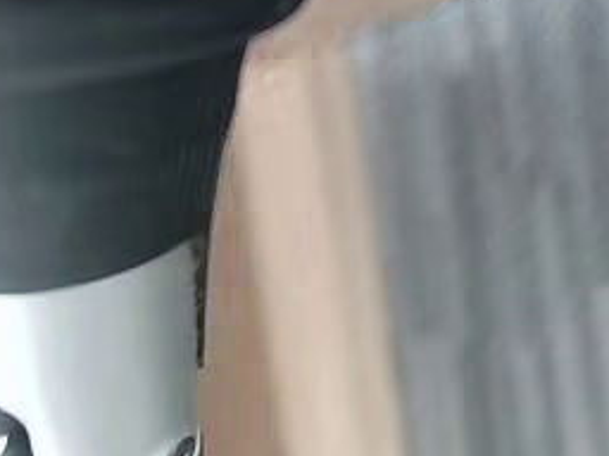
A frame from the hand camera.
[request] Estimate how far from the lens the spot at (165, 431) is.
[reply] 2.9in or so.
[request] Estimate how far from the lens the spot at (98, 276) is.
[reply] 2.4in or so.
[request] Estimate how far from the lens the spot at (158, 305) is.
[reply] 2.6in or so.
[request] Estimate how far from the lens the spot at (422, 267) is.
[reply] 32.8in or so.
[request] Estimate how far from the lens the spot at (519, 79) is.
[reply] 27.5in or so.
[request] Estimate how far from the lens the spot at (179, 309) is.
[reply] 2.7in or so.
